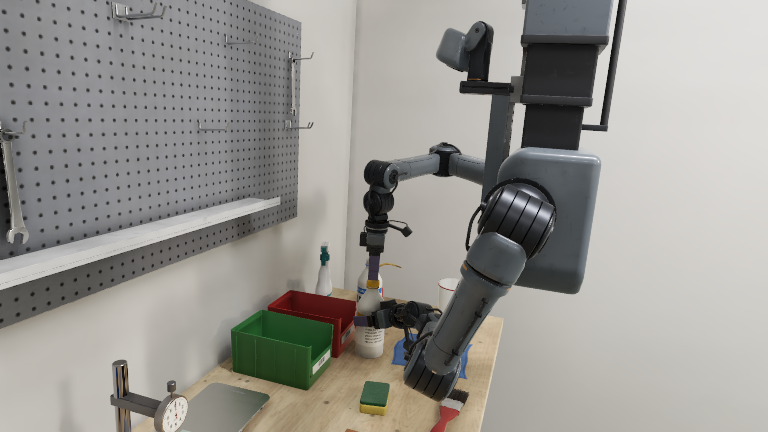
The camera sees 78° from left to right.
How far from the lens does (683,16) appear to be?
158.6 centimetres

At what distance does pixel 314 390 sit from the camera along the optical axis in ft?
4.055

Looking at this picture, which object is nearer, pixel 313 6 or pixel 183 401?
pixel 183 401

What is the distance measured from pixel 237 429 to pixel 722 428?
177.3 centimetres

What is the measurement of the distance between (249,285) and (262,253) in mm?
107

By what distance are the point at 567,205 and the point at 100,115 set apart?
0.848 meters

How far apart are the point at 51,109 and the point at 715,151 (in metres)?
1.872

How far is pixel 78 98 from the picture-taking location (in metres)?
0.813

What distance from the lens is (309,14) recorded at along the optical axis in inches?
61.98

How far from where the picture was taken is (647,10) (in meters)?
1.615

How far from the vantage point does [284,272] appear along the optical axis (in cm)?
163.0

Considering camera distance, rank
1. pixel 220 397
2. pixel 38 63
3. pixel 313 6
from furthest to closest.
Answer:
pixel 313 6 → pixel 220 397 → pixel 38 63

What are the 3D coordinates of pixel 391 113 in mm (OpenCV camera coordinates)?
(31, -420, 1961)

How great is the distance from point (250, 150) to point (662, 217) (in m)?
1.435

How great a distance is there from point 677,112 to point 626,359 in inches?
36.75

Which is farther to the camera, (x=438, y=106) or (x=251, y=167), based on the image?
(x=438, y=106)

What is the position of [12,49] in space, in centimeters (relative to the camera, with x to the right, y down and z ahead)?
(-54.8, -24.5, 70.5)

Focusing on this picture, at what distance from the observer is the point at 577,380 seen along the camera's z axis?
1.918 m

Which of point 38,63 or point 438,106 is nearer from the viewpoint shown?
point 38,63

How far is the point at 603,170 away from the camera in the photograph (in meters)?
1.748

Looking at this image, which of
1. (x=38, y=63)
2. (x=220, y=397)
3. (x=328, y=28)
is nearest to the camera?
(x=38, y=63)

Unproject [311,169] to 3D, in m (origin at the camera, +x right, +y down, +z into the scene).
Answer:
(-0.262, -0.168, 1.727)

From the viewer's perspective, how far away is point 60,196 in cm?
80.4
